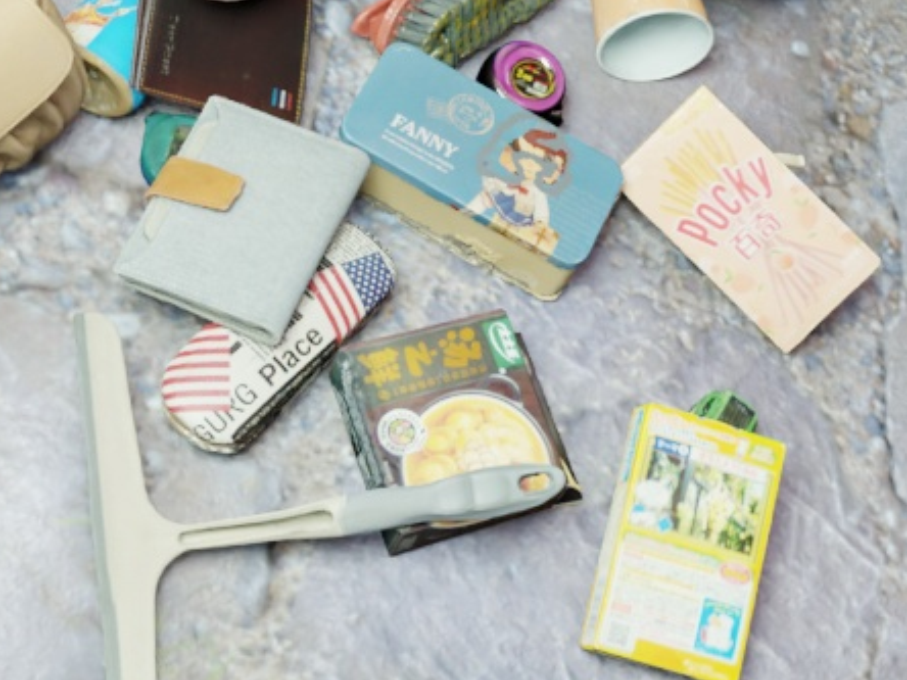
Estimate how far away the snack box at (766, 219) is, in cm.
117.0
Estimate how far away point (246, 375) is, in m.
1.033
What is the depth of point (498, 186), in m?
1.115
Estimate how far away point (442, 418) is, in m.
1.038
